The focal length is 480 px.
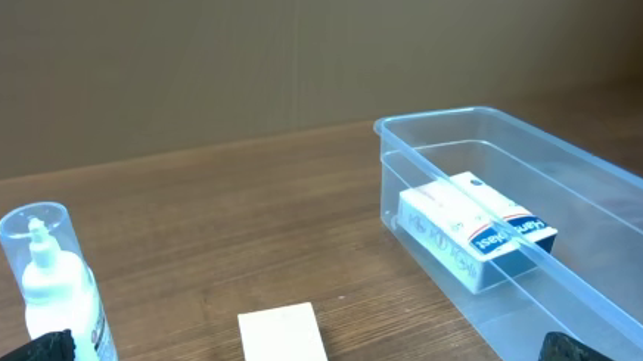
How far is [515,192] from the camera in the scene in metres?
0.445

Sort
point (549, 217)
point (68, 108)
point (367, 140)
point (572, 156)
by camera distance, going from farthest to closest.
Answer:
1. point (367, 140)
2. point (68, 108)
3. point (549, 217)
4. point (572, 156)

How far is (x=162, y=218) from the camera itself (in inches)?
18.45

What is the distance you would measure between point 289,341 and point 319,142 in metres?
0.378

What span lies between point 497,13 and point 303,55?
0.316 m

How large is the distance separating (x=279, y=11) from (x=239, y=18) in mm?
50

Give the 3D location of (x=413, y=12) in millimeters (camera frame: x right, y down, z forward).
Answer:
(125, -229, 659)

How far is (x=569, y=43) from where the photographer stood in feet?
2.660

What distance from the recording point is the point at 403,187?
407 mm

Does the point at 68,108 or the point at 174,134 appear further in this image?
the point at 174,134

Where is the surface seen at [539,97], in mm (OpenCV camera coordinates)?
(365, -138, 811)

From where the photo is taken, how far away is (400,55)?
681 millimetres

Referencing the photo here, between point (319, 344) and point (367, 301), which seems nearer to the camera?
point (319, 344)

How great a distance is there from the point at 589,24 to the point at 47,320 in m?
0.886

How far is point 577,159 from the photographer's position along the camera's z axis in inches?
14.80

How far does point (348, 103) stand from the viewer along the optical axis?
2.243ft

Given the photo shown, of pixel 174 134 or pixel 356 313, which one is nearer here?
pixel 356 313

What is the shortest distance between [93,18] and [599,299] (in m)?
0.516

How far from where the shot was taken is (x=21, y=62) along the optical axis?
19.36 inches

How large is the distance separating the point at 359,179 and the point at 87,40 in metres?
0.332

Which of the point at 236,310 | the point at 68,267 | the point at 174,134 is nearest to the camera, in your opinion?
the point at 68,267

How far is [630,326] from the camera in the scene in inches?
8.23

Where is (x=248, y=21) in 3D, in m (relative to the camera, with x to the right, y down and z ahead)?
(-0.087, -0.190, 0.571)
